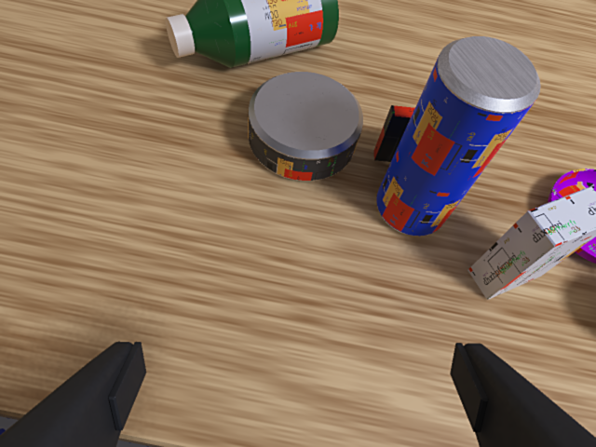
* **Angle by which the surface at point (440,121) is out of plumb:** 0°
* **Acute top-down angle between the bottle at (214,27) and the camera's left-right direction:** 26°
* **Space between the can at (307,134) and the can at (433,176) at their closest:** 3.0 cm
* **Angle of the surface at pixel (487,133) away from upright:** 0°
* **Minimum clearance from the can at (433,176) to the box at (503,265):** 3.4 cm
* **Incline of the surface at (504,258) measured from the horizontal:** 90°
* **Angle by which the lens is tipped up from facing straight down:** 30°
